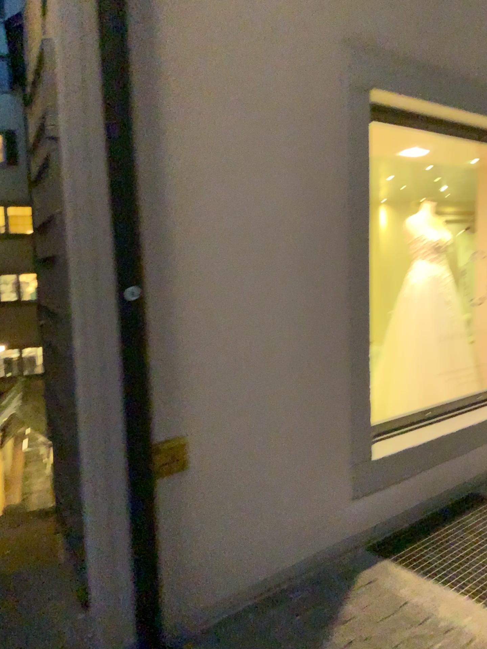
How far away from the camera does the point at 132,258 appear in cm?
170

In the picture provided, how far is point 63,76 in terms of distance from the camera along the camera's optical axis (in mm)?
1613

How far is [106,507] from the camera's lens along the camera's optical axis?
68.6 inches

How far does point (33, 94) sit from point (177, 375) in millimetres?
1673

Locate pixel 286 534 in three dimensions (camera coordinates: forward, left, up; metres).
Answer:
(2.21, -0.18, -0.90)

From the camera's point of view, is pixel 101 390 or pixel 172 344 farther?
pixel 172 344

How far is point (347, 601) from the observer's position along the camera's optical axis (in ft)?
6.82

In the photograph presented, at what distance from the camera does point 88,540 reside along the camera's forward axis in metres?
1.78

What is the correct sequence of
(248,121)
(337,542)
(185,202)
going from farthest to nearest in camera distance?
(337,542), (248,121), (185,202)

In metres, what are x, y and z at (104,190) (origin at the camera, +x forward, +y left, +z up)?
(1.65, 0.43, 0.39)

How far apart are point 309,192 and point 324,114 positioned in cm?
34

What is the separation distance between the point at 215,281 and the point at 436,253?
2.64 m

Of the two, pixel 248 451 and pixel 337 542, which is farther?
pixel 337 542

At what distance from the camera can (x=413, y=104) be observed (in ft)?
8.44

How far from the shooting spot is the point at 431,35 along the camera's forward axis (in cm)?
260

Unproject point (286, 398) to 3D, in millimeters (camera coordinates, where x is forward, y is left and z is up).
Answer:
(2168, -178, -325)

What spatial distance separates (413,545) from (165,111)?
7.07 feet

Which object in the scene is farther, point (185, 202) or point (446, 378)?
point (446, 378)

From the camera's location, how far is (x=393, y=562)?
2.35 meters

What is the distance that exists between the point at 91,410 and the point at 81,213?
2.10 ft

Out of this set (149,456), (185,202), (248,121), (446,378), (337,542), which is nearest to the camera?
(149,456)

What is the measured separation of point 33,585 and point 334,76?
2459mm

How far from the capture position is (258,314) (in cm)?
206
